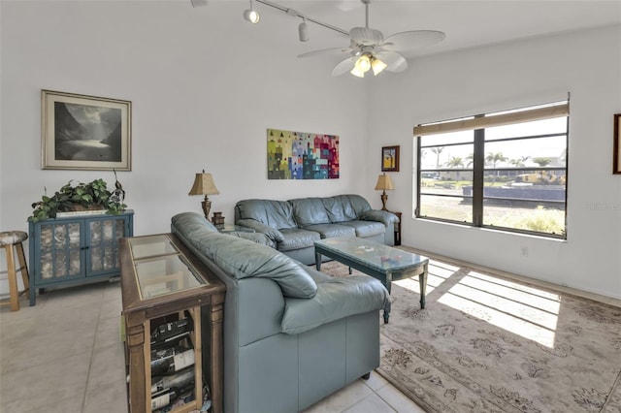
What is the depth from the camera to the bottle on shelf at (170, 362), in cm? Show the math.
Opposite edges: (150, 365), (194, 356)
Physical size across the view ≈ 21.8 cm
Size in the image = √((194 − 150)² + (365 − 356)²) = 45 px
Focal length ≈ 300 px
Distance = focal length × physical size ÷ size in the image = 300 × 21.8 ÷ 45 = 145.3 cm
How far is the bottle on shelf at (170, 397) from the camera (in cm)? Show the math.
Opposite edges: (152, 408), (194, 388)
Physical size across the view ≈ 22.6 cm
Size in the image = √((194 − 152)² + (408 − 388)²) = 47 px
Distance = focal length × physical size ÷ size in the image = 300 × 22.6 ÷ 47 = 144.3 cm
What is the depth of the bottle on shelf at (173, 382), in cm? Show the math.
Opposite edges: (151, 387), (194, 375)
Physical size across the view ≈ 21.8 cm
Size in the image = √((194 − 151)² + (387 − 375)²) = 45 px
Distance = focal length × physical size ÷ size in the image = 300 × 21.8 ÷ 45 = 145.3 cm
